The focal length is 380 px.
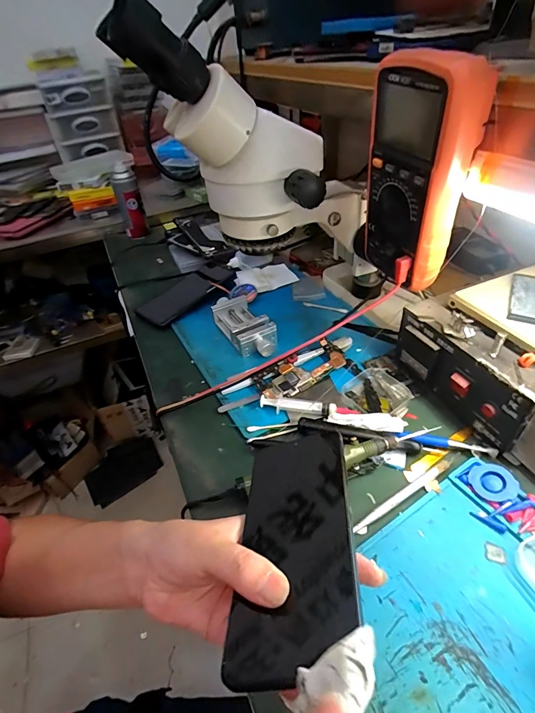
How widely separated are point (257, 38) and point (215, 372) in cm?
59.3

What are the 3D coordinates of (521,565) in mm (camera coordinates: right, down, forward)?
(199, 164, 296)

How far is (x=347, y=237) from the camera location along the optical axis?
1.555 feet

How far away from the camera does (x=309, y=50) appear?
0.48 m

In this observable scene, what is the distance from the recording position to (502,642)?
0.26 meters

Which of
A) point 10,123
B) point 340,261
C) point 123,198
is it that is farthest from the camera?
point 10,123

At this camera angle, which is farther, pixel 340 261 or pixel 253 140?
pixel 340 261

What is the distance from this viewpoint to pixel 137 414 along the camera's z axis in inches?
50.82

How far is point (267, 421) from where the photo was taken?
1.407 ft

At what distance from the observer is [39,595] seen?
1.044 ft

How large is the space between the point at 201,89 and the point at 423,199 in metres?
0.21

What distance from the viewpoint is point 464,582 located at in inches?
11.42

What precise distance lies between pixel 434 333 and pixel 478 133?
18.9 centimetres

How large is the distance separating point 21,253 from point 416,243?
84.1 cm

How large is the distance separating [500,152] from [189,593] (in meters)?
0.39

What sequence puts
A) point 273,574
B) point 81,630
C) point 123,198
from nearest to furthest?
point 273,574
point 123,198
point 81,630

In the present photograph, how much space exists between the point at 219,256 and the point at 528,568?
60.1 centimetres

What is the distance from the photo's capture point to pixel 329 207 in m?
0.44

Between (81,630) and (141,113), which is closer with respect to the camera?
(81,630)

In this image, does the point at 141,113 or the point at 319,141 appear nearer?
the point at 319,141

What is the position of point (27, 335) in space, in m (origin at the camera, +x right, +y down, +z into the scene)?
(-0.628, -0.056, 0.989)

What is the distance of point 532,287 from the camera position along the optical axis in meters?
0.40

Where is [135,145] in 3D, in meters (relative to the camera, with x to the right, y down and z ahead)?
(-0.364, -0.580, 1.040)
